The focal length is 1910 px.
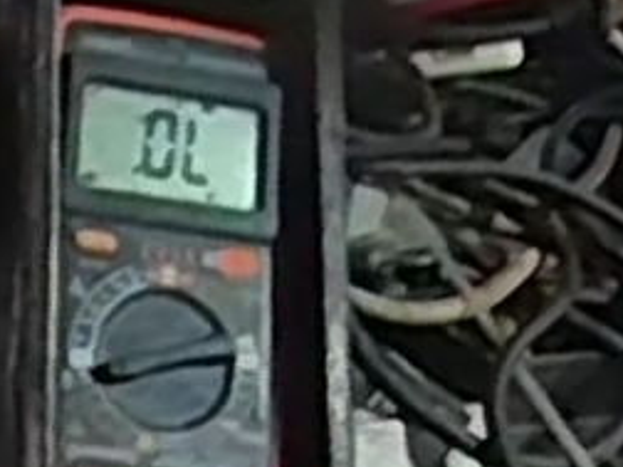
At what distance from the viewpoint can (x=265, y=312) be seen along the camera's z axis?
586mm

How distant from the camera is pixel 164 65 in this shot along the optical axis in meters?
0.60

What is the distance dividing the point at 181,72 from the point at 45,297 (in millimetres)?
93

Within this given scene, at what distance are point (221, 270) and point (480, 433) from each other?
0.376 feet

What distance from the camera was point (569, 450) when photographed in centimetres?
65.4

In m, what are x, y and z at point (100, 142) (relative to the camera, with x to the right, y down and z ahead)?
(-0.065, -0.028, 0.583)

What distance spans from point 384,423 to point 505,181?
171 mm

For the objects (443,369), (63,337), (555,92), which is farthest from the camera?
(555,92)

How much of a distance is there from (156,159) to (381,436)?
0.415 ft

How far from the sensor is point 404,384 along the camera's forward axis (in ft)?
2.13

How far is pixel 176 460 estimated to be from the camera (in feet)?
1.84

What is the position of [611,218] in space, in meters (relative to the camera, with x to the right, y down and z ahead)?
(0.115, -0.006, 0.746)

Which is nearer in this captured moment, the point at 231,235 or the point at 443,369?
the point at 231,235

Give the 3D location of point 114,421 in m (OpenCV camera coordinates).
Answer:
(-0.058, 0.056, 0.563)

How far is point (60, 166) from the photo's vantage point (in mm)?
569

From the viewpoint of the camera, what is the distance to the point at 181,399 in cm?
56.9

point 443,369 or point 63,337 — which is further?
point 443,369

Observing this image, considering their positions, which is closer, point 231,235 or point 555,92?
point 231,235

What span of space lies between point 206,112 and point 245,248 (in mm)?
45

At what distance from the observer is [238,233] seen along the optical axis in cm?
59.7

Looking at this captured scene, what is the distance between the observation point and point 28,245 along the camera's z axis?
55.5 centimetres

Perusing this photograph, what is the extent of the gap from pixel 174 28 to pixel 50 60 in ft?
0.14

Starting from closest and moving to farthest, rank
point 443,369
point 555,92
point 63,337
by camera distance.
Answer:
point 63,337 → point 443,369 → point 555,92
